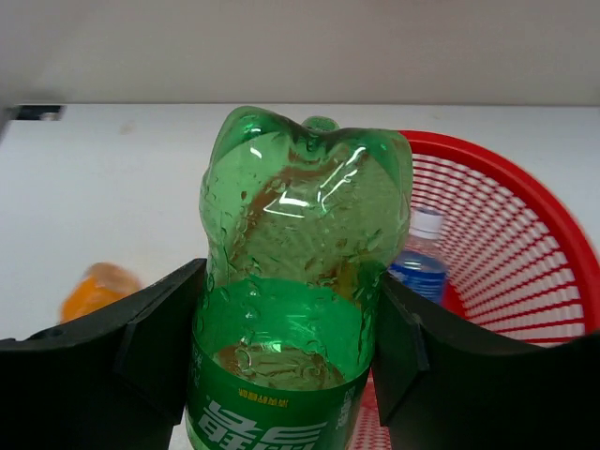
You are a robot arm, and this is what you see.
1. From which side should air be blown at the orange bottle at (107, 283) to move it away from the photo's middle, left or right?
Right.
2. To centre the orange bottle at (107, 283) in the shot, which way should the camera pan, right or left?
Left.
3. Moving straight at a fixed speed, which of the green bottle at (305, 210) or the orange bottle at (107, 283) would take the camera fewer seconds to touch?
The green bottle.
